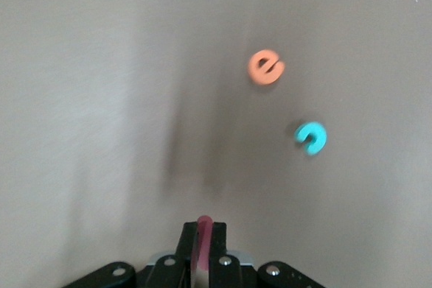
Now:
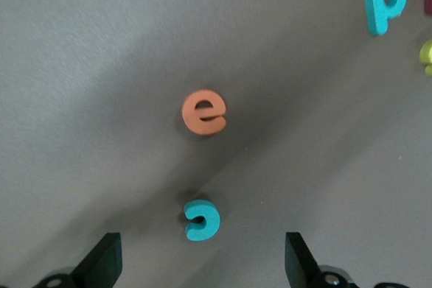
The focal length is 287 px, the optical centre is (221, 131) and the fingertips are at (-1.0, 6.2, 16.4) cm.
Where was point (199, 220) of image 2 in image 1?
[310, 137]
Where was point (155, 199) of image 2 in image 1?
[273, 143]
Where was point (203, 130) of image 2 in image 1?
[272, 78]
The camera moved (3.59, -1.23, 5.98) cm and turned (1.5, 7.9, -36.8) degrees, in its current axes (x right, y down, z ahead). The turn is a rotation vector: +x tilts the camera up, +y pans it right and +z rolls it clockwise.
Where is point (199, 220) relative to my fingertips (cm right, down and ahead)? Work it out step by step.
Same point in image 1: (310, 137)
Lens distortion: small
Corrected for the turn = (310, 137) rotated by (-1.5, -7.9, 36.8) degrees = (248, 182)
Shift in x = 248 − 199 = 49 px
Pixels from centre = 248 − 221 = 27 px
Depth = (focal length × move right − pixels from centre × move ahead) ÷ shift = (287 × 3.59 − 27 × 5.98) ÷ 49 = (1030.33 − 161.46) ÷ 49 = 868.87 ÷ 49 = 17.7 cm
Right of the camera = (x − centre x) × depth ÷ focal length = (199 − 221) × 17.7 ÷ 287 = -1.4 cm
Down from the camera = (y − centre y) × depth ÷ focal length = (220 − 131) × 17.7 ÷ 287 = 5.5 cm
Offset = (right, down, depth) − fingertips = (-1.4, 5.5, 17.7) − (-1.0, 6.2, 16.4) = (-0.4, -0.7, 1.3) cm
Would the fingertips close on that exact spot? maybe
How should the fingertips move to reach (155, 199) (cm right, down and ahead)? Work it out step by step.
Same point in image 1: (273, 143)
Lens distortion: small
Corrected for the turn = (273, 143) rotated by (-1.5, -7.9, 36.8) degrees = (216, 166)
Shift in x = 216 − 155 = 61 px
Pixels from centre = 216 − 221 = -5 px
Depth = (focal length × move right − pixels from centre × move ahead) ÷ shift = (287 × 3.59 − (-5) × 5.98) ÷ 61 = (1030.33 − (-29.9)) ÷ 61 = 1060.23 ÷ 61 = 17.4 cm
Right of the camera = (x − centre x) × depth ÷ focal length = (155 − 221) × 17.4 ÷ 287 = -4.0 cm
Down from the camera = (y − centre y) × depth ÷ focal length = (199 − 131) × 17.4 ÷ 287 = 4.1 cm
Offset = (right, down, depth) − fingertips = (-4.0, 4.1, 17.4) − (-1.0, 6.2, 16.4) = (-3.0, -2.1, 1.0) cm
Would the fingertips close on that exact spot? no
